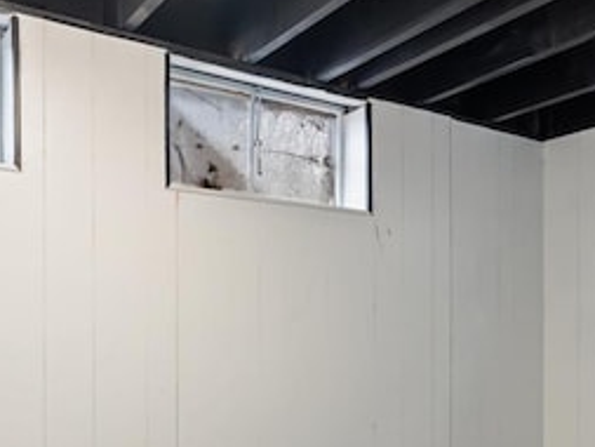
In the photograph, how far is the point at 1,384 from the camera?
1988mm

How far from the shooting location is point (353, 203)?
298 cm

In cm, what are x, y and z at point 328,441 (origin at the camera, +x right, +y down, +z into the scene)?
(12, 85, 264)

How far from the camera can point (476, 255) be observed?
3247mm

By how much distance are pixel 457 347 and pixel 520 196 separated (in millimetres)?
840

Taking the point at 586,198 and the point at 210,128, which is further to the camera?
the point at 586,198

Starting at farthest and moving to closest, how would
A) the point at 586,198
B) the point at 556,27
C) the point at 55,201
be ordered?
1. the point at 586,198
2. the point at 556,27
3. the point at 55,201

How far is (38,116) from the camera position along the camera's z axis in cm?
217

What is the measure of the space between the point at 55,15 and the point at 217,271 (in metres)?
0.95

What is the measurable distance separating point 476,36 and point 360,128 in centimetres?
60

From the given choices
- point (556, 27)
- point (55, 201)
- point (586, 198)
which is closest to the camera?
point (55, 201)

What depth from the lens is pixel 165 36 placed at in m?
2.59

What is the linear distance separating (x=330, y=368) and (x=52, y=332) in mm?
1086

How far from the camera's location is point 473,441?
3085 millimetres

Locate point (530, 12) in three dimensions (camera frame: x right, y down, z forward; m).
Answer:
(0.81, -0.71, 2.64)

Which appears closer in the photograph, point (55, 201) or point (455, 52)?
point (55, 201)

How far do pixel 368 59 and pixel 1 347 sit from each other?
166cm

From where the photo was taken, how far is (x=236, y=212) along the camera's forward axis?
2540 millimetres

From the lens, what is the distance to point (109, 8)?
7.93ft

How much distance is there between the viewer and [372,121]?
3.01 meters

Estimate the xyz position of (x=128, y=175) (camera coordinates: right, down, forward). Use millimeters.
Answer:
(-553, -146, 2316)

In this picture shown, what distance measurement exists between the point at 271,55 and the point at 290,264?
0.80m

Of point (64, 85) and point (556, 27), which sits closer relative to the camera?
point (64, 85)
